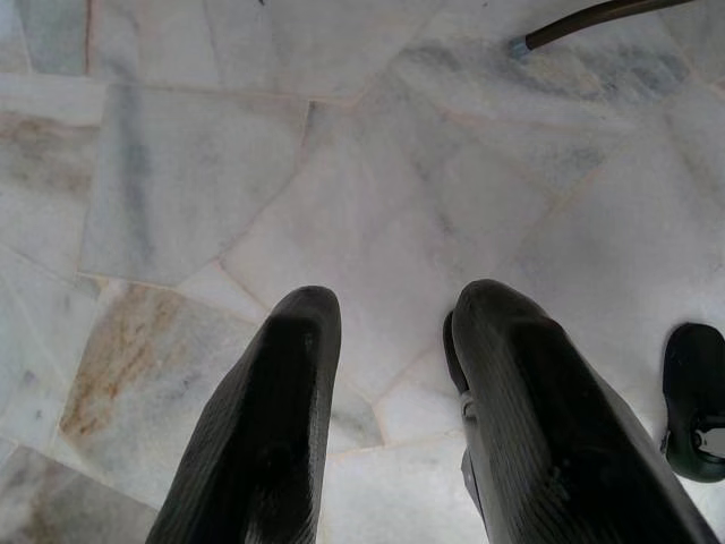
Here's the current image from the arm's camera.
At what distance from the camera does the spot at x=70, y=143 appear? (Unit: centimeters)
77 centimeters
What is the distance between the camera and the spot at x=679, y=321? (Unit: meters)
0.61 meters
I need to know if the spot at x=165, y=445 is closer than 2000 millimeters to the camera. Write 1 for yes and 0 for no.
1
